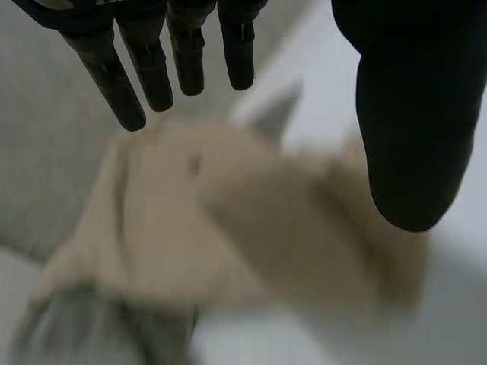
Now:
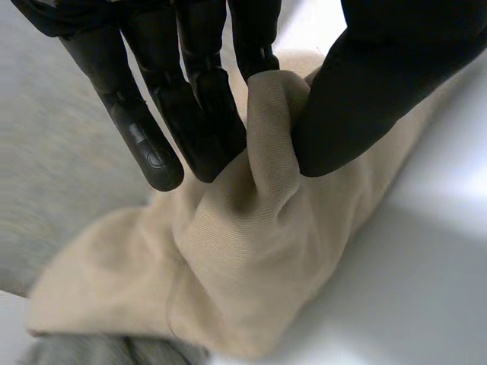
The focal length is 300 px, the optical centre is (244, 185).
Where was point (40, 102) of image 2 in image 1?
[53, 74]
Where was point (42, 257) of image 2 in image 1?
[45, 223]
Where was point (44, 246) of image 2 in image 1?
[47, 213]
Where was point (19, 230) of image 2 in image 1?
[25, 195]
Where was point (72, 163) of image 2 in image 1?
[80, 136]
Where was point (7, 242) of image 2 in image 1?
[13, 207]
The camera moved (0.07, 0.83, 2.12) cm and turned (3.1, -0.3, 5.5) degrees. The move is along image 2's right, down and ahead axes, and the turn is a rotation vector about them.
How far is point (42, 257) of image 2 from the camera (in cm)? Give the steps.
Match in image 1: (45, 223)
Lens distortion: small
With the camera's turn undone = (45, 223) rotated by (-3.1, 0.3, -5.5) degrees = (51, 258)
Shift in x = 51 − 42 = 9 px, too small to triangulate
Depth ≈ 49.6 cm
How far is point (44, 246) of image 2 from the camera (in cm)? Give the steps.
Match in image 1: (47, 213)
Lens distortion: small
With the camera's turn undone = (47, 213) rotated by (-3.1, 0.3, -5.5) degrees = (52, 248)
Shift in x = 52 − 44 = 8 px, too small to triangulate
Depth ≈ 49.5 cm
